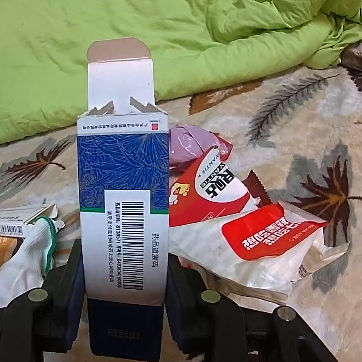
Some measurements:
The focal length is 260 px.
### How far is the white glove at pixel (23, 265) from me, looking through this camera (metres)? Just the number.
0.156

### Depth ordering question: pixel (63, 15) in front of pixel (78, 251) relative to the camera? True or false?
False.

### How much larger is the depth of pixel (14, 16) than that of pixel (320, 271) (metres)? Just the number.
0.228

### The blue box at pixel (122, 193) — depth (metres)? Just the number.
0.091

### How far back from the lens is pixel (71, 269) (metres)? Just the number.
0.088

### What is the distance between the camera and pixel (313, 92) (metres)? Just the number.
0.346

